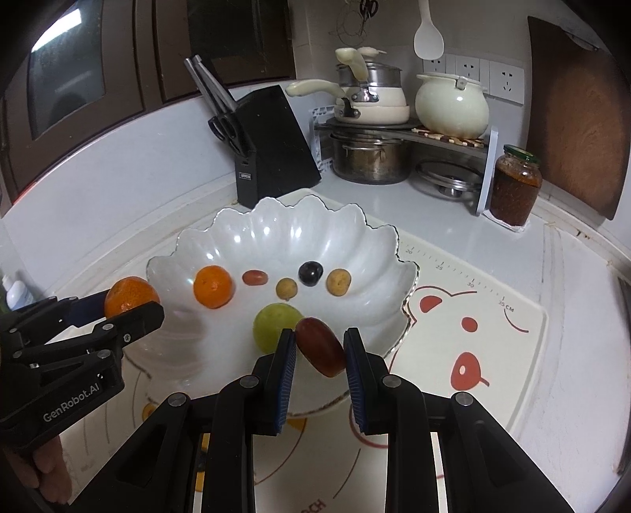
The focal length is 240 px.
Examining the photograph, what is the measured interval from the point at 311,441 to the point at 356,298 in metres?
0.148

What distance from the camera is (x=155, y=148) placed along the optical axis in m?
0.335

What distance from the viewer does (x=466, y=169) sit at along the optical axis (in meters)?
0.443

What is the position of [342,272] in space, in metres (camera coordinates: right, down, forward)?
(0.025, 0.001, 0.253)

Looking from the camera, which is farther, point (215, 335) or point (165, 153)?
point (165, 153)

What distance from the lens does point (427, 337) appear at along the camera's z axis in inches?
8.72

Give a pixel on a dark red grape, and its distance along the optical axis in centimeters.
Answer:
(320, 346), 10.9 centimeters

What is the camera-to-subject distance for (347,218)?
28.6 centimetres

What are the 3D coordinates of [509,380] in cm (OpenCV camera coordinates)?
(18.7, 10.7, 16.5)

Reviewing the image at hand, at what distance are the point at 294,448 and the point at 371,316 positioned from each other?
0.137 m

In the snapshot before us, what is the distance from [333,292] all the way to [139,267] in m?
0.361

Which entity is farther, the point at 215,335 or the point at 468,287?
the point at 468,287

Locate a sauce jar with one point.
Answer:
(515, 186)

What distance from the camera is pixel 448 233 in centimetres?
35.2

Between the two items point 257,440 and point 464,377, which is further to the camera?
point 464,377

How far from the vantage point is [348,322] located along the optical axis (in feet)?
0.765

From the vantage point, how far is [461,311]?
9.36 inches

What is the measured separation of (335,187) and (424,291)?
328 millimetres

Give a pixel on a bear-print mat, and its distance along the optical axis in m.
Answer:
(473,316), 0.230 m

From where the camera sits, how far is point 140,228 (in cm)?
37.5
